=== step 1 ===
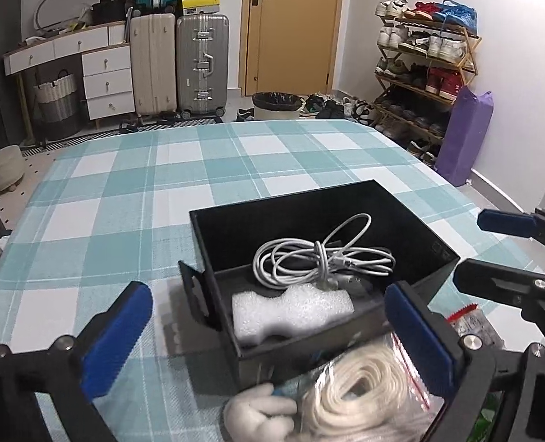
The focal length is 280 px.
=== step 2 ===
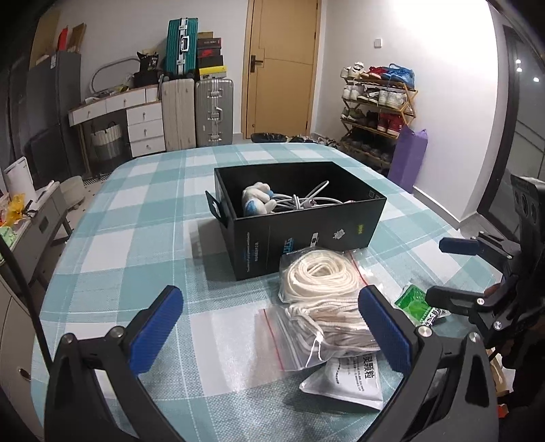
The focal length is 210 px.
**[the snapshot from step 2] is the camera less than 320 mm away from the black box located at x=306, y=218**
yes

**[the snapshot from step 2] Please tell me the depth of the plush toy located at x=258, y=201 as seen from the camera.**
207 mm

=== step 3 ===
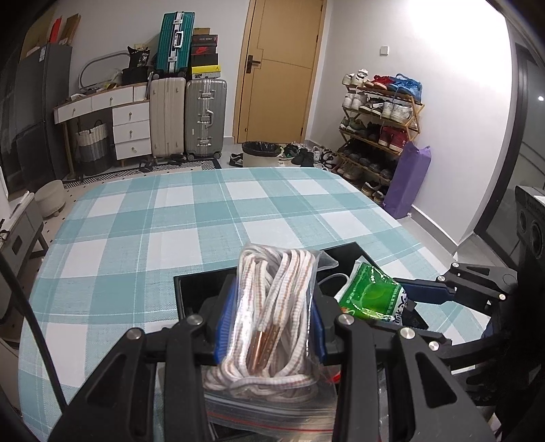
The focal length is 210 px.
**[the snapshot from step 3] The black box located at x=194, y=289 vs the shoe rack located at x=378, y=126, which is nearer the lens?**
the black box

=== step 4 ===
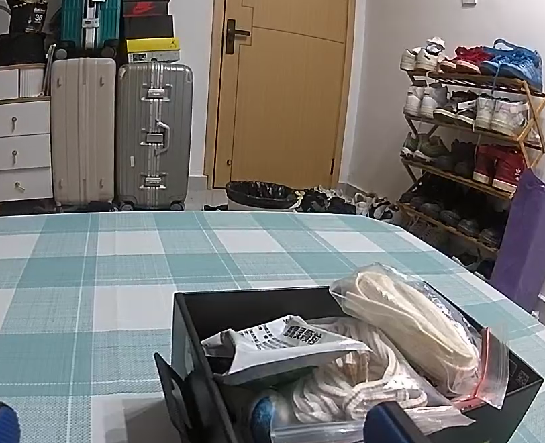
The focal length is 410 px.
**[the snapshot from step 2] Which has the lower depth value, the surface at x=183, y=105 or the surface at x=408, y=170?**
the surface at x=408, y=170

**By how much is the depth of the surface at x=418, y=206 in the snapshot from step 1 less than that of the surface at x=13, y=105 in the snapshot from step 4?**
1179 mm

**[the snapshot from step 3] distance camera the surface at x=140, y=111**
1268 mm

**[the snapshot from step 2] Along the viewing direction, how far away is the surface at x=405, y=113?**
1169 mm

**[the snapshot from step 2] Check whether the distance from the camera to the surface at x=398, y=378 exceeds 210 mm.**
no

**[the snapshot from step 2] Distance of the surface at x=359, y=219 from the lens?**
216 mm

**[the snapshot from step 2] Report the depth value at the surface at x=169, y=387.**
107 mm

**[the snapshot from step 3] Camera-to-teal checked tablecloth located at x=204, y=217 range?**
329 mm

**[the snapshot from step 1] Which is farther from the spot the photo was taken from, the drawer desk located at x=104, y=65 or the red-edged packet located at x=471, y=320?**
the drawer desk

